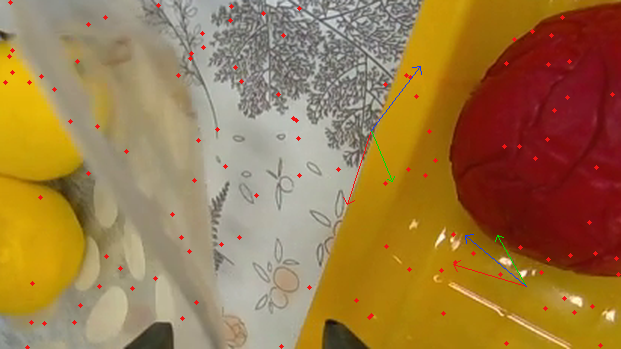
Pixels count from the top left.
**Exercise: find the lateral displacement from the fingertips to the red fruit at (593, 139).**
Right: 2.8 in.

